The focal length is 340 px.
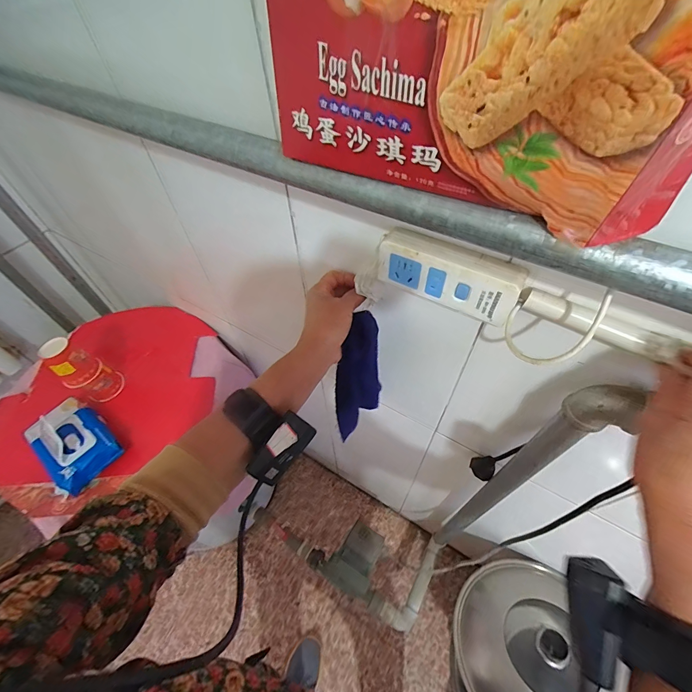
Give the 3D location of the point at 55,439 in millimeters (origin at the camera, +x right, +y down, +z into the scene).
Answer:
(-507, 163, 597)

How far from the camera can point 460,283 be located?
12.47 inches

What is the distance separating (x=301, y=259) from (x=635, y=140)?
1.190 ft

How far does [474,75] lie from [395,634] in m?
1.279

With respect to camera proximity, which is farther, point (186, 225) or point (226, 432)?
point (186, 225)

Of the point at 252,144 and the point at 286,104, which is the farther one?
the point at 252,144

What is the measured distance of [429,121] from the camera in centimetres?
19.8

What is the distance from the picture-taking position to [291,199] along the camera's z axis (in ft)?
1.307

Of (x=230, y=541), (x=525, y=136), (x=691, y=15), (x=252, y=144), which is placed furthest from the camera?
(x=230, y=541)

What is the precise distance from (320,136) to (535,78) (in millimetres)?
147

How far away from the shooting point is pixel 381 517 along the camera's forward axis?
116.4 cm

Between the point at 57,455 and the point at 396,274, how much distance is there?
66.2cm

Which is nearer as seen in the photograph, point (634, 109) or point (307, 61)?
point (634, 109)

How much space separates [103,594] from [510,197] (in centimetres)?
35.1

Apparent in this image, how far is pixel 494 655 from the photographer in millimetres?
668

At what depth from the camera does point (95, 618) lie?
0.652ft

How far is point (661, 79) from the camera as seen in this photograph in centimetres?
13.5

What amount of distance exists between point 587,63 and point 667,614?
308mm

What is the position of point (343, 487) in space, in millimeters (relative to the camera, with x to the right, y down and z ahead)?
(-9, 512, 1232)

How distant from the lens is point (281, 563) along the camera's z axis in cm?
110.2

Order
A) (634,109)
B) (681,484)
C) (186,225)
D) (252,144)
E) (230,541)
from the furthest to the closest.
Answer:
1. (230,541)
2. (186,225)
3. (252,144)
4. (681,484)
5. (634,109)

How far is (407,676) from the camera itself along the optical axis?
94.0 centimetres

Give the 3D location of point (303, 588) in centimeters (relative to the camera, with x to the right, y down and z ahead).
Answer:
(-13.2, 75.5, 106.4)
